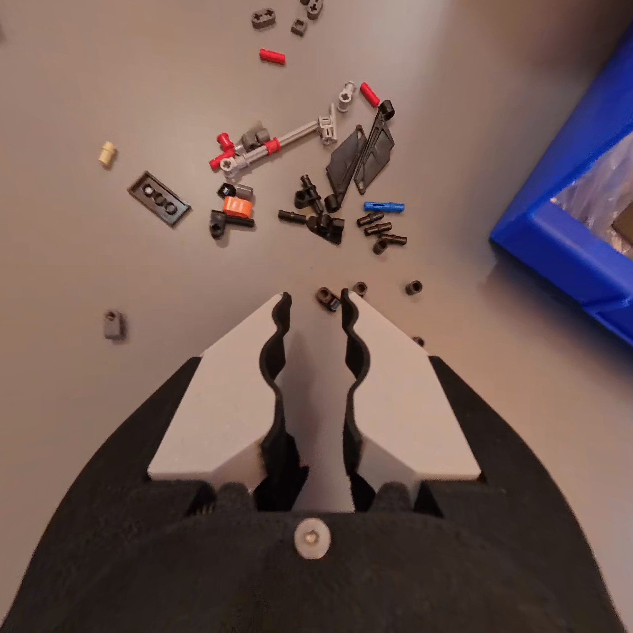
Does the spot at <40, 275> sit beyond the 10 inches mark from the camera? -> nope
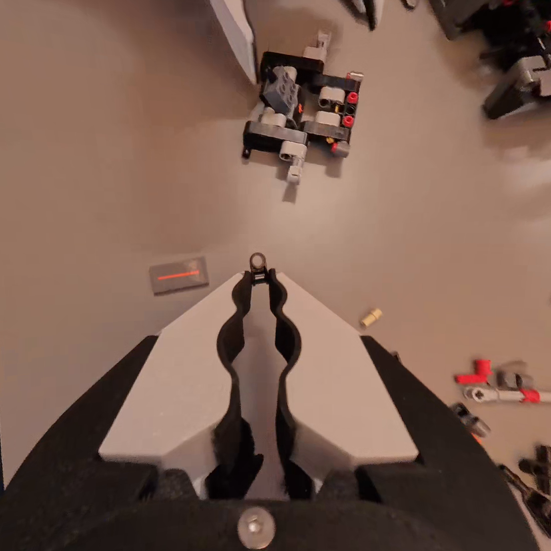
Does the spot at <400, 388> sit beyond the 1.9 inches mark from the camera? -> yep
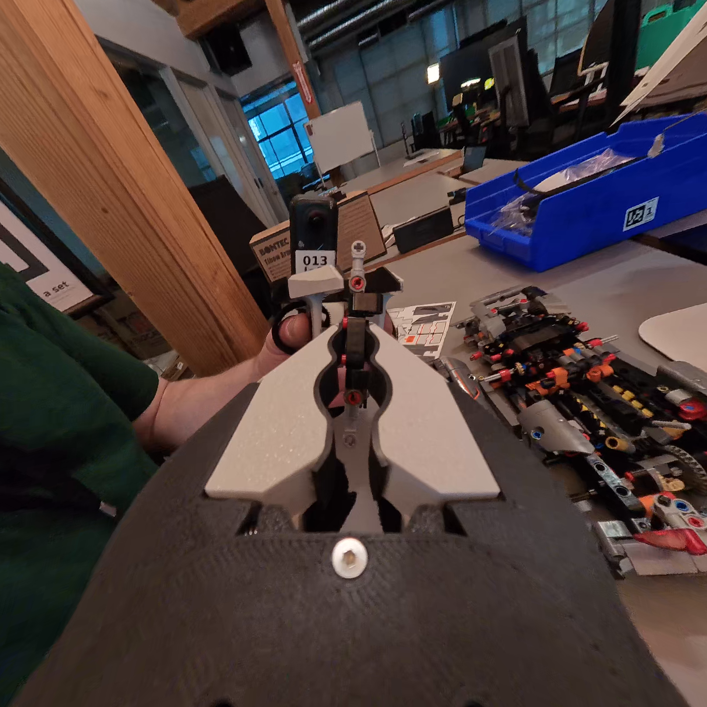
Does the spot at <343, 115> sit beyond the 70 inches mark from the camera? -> yep
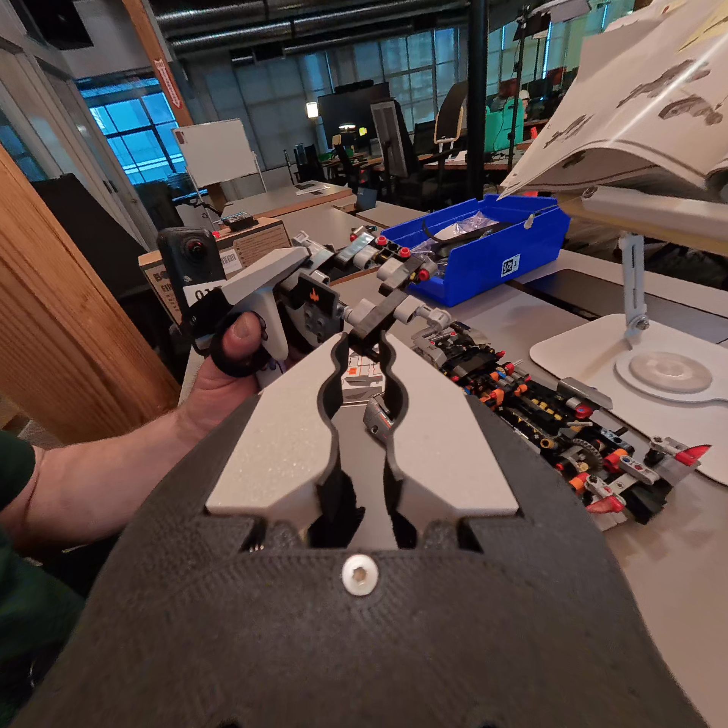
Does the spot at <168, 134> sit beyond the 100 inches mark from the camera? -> yep
